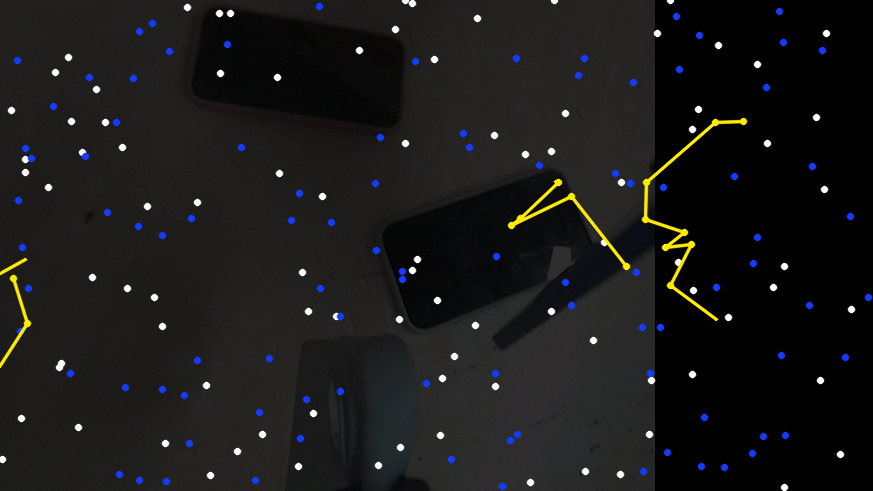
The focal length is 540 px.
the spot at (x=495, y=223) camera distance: 14.6 inches
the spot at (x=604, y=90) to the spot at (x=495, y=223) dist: 5.9 inches
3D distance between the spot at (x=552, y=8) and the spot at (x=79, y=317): 16.1 inches
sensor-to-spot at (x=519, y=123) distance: 15.7 inches
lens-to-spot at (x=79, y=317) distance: 13.7 inches
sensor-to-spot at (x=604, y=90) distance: 16.1 inches
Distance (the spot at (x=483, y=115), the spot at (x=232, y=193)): 7.6 inches
